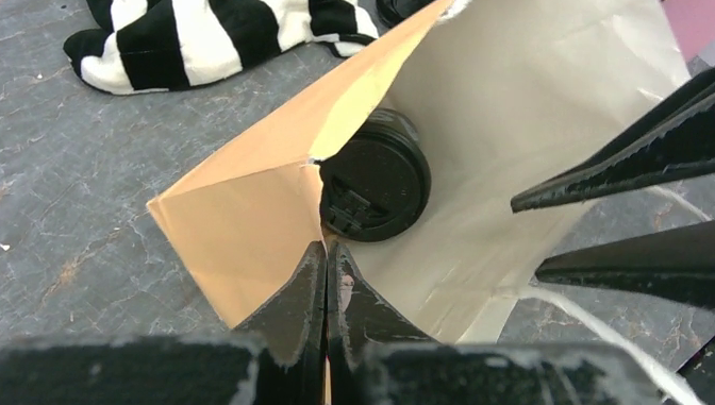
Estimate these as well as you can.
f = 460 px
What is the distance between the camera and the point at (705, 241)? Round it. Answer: About 5 in.
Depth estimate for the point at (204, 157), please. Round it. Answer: About 17 in.
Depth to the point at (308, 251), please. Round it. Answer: About 5 in.
